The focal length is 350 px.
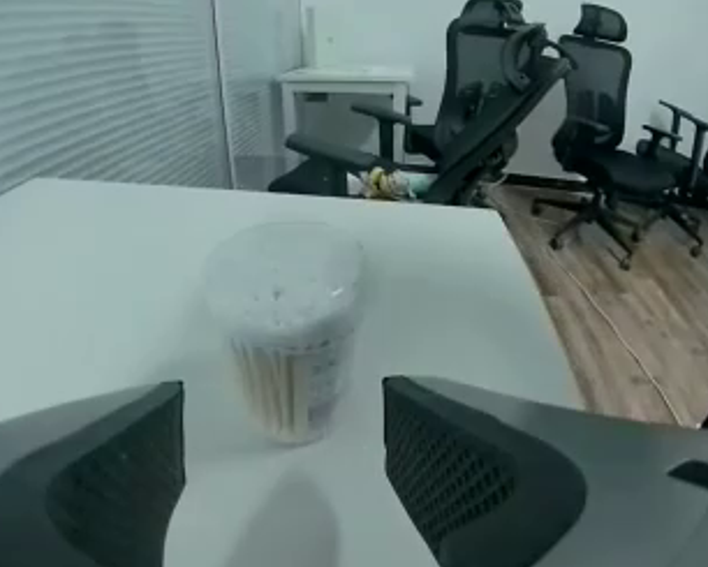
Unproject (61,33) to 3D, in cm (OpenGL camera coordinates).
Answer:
(-44.5, 37.8, -32.9)

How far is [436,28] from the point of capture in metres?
1.613

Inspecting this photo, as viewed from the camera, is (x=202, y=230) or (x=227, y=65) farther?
(x=227, y=65)

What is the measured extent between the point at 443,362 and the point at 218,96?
98.6 centimetres

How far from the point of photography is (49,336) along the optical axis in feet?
0.552

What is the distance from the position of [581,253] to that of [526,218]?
1.223 feet

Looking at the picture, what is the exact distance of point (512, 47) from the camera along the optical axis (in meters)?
0.656

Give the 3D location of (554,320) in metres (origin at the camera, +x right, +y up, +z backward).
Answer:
(0.742, -0.153, -1.274)

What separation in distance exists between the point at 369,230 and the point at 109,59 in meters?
0.595

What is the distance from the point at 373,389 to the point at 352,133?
6.237ft

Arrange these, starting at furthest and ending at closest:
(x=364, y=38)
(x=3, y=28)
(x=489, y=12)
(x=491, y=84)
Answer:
(x=364, y=38)
(x=491, y=84)
(x=489, y=12)
(x=3, y=28)

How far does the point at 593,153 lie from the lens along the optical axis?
1488 millimetres

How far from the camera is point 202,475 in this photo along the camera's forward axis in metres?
0.132

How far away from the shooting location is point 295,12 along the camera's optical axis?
140.3 centimetres

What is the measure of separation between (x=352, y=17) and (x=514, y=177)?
1.465 meters

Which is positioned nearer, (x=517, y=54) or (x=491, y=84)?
(x=517, y=54)

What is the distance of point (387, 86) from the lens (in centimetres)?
125.6

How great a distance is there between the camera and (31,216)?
27.2 cm

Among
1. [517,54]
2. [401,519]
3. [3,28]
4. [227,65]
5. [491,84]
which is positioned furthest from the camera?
[491,84]

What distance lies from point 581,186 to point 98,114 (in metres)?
2.770

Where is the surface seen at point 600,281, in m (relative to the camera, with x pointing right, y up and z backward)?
(1.104, -0.025, -1.476)

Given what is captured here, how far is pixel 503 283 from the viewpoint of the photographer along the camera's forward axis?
9.32 inches

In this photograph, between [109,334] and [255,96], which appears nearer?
[109,334]
